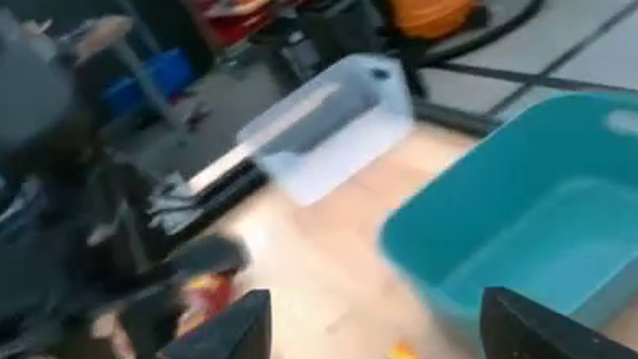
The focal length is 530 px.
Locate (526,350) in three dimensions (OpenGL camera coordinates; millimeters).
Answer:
(34, -28, -84)

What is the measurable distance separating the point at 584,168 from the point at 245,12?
2707 millimetres

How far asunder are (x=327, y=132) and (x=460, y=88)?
6.007ft

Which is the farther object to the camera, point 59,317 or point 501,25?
point 501,25

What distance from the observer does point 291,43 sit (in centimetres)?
280.3

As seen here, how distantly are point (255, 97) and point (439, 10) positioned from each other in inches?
57.96

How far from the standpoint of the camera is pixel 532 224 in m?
0.420

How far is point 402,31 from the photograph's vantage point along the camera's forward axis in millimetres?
2994

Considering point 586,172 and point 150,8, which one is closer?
point 586,172

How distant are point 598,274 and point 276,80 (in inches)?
113.19

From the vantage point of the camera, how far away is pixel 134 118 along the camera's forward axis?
334.4cm

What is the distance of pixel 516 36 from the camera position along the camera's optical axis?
2.594 m

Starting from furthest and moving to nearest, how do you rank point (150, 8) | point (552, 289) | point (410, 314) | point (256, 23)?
point (150, 8) > point (256, 23) > point (410, 314) > point (552, 289)

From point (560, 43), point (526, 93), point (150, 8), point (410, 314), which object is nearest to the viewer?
point (410, 314)

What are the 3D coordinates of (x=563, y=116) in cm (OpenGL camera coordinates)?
(19.1, 4.8, -41.4)

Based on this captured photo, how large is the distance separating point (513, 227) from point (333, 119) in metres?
0.364

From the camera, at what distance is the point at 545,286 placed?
0.368 meters

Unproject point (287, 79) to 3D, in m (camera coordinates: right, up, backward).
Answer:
(-0.170, 0.548, -2.969)

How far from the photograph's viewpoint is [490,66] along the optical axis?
97.44 inches

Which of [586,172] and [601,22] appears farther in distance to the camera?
[601,22]

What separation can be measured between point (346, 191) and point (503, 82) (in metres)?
1.910

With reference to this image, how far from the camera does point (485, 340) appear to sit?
4.00 inches

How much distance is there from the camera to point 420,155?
58.8 cm
